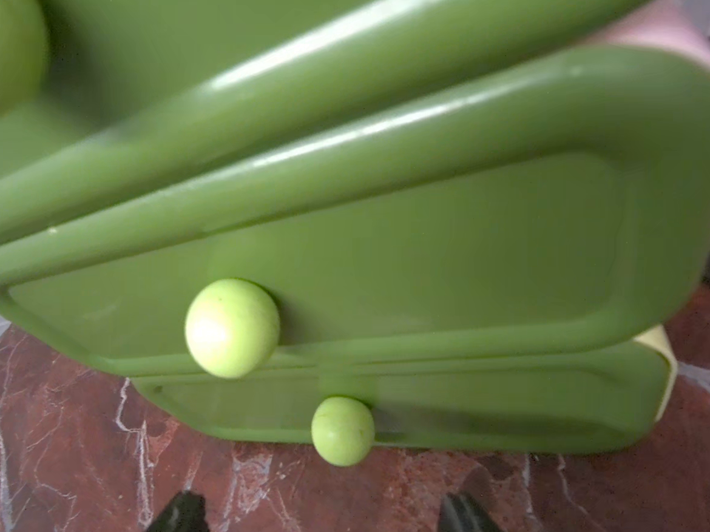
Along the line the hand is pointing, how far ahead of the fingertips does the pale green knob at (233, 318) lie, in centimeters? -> 2.1
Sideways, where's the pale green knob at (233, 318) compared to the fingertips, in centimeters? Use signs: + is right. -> -2.1
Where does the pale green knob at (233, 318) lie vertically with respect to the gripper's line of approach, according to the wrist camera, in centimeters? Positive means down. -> -3.5
